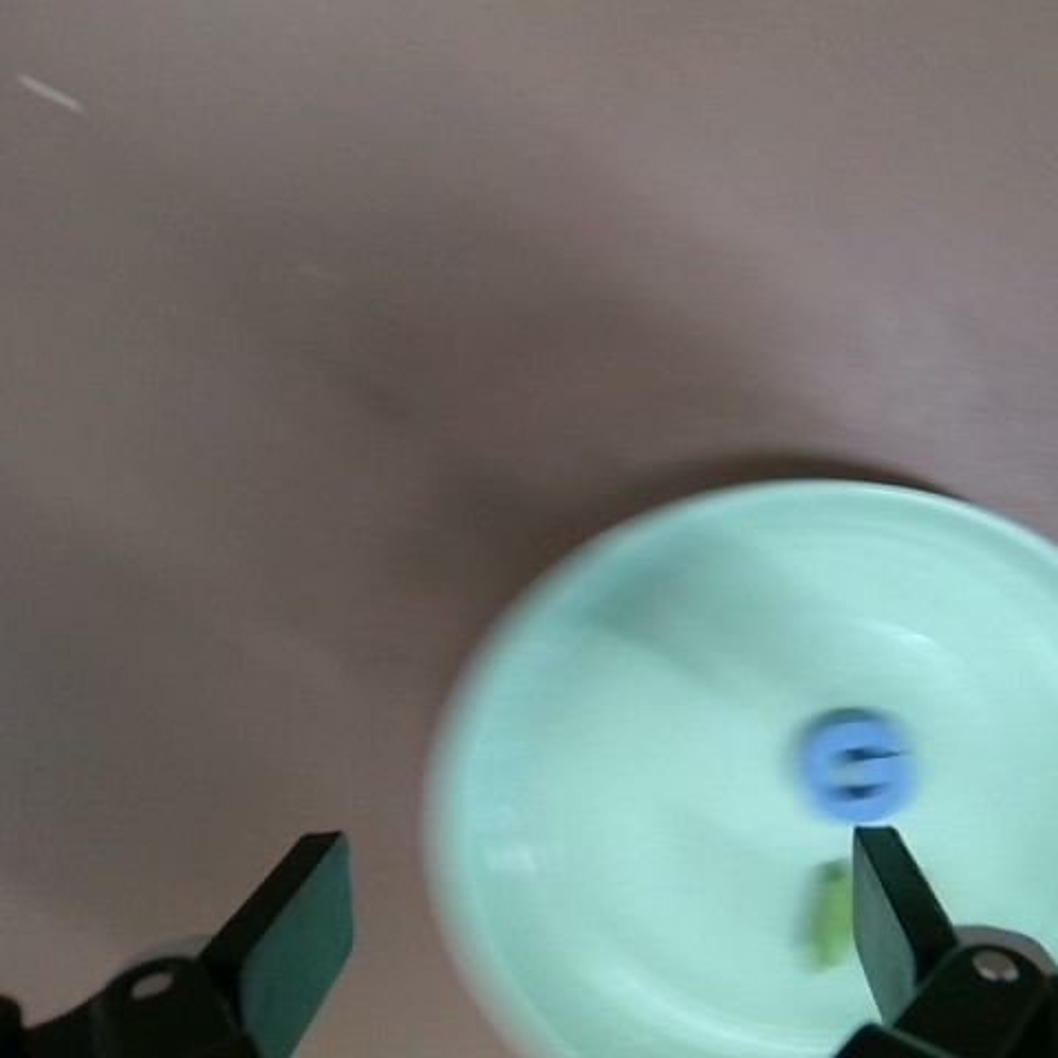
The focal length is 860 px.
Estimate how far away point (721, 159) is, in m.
0.207
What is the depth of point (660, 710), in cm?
23.4
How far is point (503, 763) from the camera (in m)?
0.229
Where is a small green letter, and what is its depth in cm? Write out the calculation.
Location: (829, 918)
Edges: (828, 862), (828, 966)
Apparent span = 966 - 862 = 104 px
True span ≈ 3.0 cm
Distance = focal length · true span / apparent span = 860 · 3.0 / 104 = 24.8 cm
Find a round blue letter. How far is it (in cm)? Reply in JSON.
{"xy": [856, 761], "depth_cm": 23.0}
